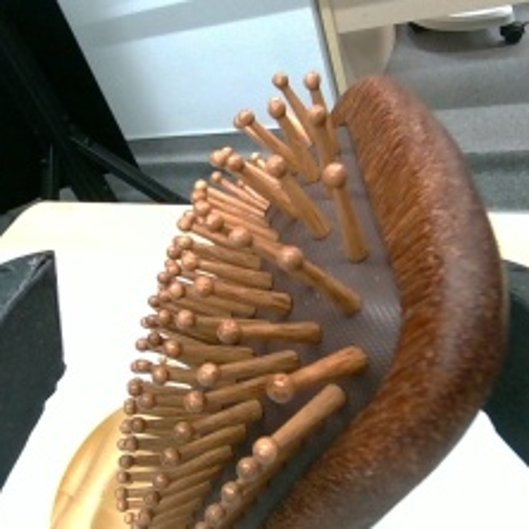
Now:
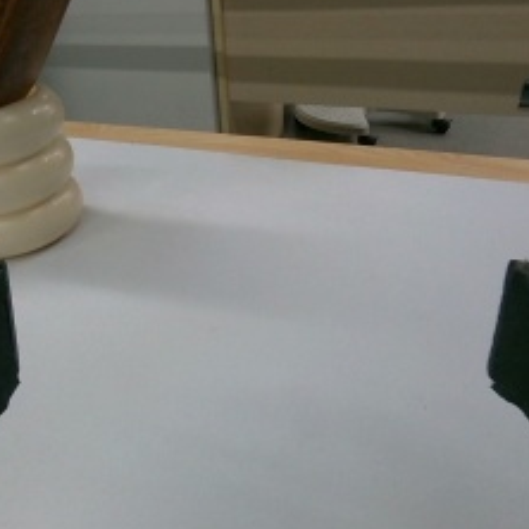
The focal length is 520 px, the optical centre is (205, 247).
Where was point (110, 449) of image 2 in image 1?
out of view
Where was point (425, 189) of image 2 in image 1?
out of view
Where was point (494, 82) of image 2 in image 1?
out of view
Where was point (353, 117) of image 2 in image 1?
[490, 5]
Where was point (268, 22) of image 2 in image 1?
out of view
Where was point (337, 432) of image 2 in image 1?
out of view
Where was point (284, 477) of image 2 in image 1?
out of view
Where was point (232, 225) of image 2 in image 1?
out of view
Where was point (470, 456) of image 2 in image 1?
out of view
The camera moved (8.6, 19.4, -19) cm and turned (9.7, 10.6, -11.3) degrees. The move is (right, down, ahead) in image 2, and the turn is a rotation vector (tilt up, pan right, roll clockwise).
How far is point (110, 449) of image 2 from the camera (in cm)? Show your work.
Same point in image 1: out of view, so can't triangulate
Estimated depth ≈ 21.5 cm
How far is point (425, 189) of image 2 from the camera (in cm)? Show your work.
Same point in image 1: out of view, so can't triangulate
Estimated depth ≈ 38.3 cm
